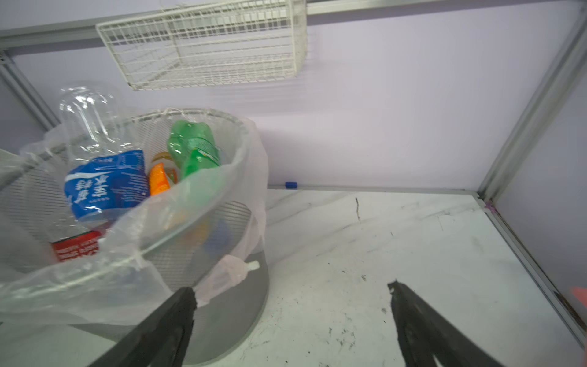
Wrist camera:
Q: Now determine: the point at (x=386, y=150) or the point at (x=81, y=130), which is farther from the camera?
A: The point at (x=386, y=150).
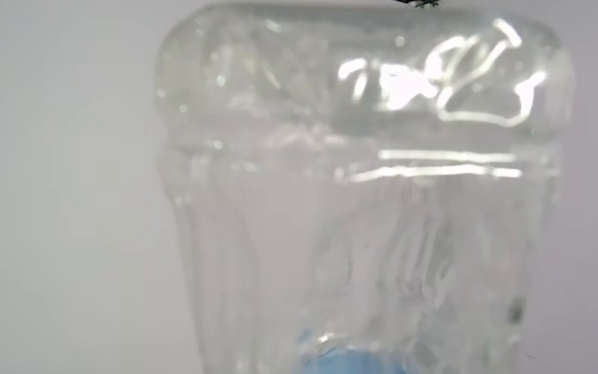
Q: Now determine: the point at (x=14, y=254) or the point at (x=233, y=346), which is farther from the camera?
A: The point at (x=14, y=254).
